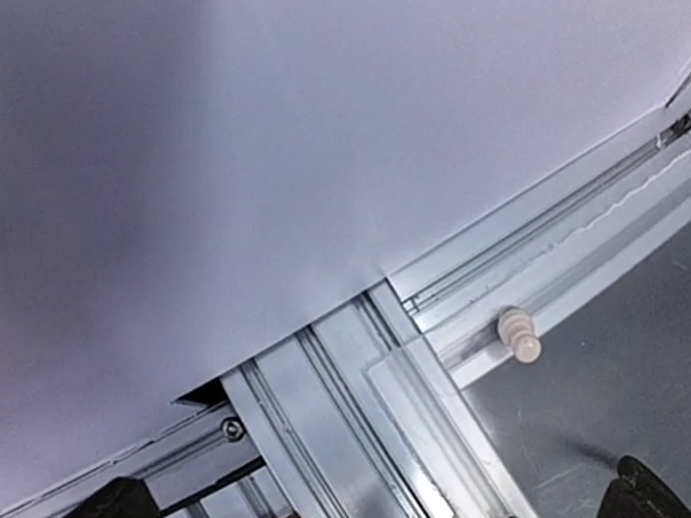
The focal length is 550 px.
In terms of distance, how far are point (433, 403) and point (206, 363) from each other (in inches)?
3.86

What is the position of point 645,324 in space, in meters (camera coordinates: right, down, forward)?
(0.143, 0.033, 0.234)

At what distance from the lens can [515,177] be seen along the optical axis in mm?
228

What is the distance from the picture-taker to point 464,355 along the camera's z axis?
235mm

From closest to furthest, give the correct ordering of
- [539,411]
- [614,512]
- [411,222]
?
[614,512] < [411,222] < [539,411]

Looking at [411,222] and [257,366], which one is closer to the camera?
[411,222]

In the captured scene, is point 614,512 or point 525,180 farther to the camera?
point 525,180

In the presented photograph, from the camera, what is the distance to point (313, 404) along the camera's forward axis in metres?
0.232

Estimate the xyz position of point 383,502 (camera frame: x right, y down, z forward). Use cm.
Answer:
(1.6, 10.6, 22.0)

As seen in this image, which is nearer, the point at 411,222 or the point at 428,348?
the point at 411,222

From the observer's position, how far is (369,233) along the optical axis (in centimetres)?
19.3

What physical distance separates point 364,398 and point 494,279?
3.13 inches

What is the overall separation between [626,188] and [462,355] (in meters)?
0.122

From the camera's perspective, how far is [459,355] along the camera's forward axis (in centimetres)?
23.5

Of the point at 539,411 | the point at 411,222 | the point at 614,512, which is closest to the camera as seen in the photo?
the point at 614,512

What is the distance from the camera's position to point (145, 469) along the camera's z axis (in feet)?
0.880

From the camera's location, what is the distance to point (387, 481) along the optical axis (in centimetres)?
22.2

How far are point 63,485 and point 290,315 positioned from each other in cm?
18.4

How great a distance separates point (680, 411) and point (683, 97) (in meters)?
0.168

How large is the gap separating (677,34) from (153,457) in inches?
12.82

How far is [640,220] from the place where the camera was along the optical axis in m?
0.247

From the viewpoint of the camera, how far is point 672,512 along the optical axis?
72mm

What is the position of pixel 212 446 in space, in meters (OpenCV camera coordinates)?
(-0.071, 0.100, 0.272)
